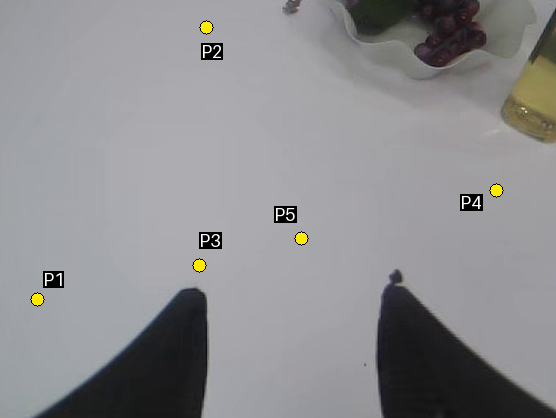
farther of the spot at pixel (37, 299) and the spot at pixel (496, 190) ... the spot at pixel (496, 190)
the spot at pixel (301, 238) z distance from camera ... 41.8 centimeters
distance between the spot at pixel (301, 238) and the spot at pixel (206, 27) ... 27.5 centimeters
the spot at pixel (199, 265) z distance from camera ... 39.9 centimeters
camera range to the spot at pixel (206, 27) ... 56.4 centimeters
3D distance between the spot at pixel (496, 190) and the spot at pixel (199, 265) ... 25.6 centimeters
